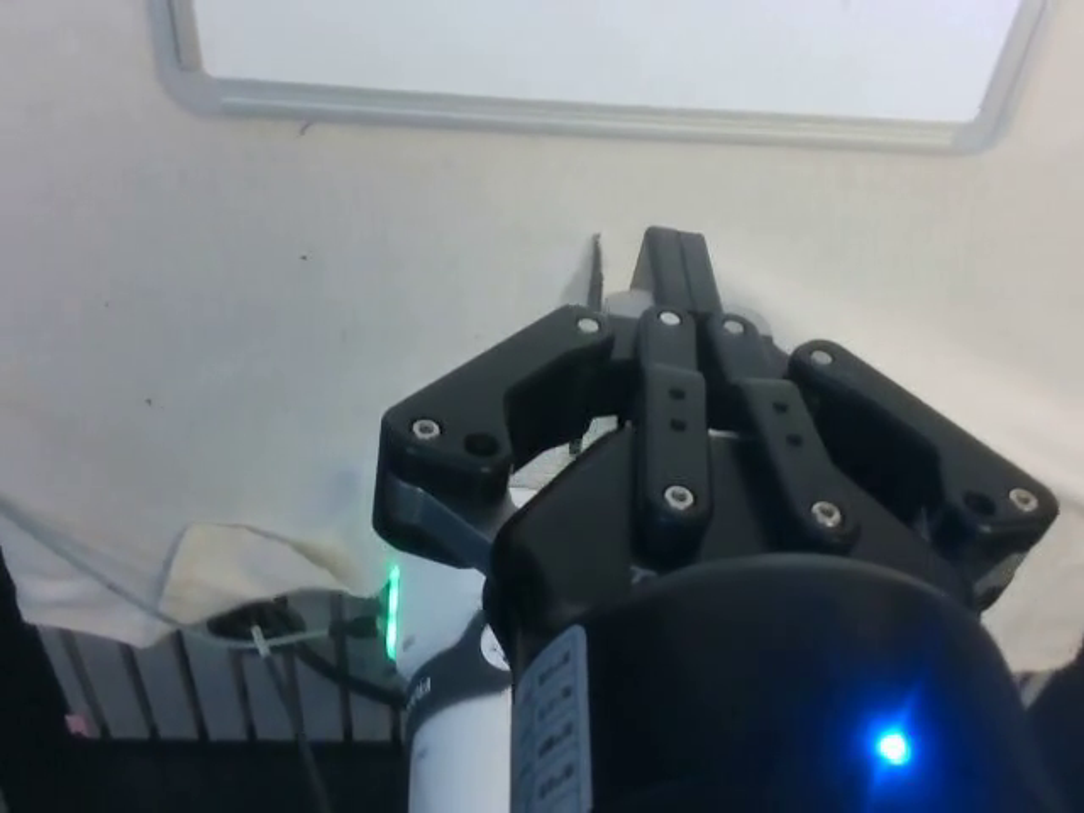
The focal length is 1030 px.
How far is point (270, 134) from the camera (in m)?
0.500
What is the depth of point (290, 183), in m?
0.519
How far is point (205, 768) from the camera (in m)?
0.871
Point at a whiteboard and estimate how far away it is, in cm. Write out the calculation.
Pixel: (908, 71)
Endpoints: (168, 74), (1020, 74)
Size in the image = 1020 - 168 = 852 px
Physical size ~ 39.3 cm
Depth = focal length * physical size / size in the image = 1030 * 39.3 / 852 = 47.5 cm
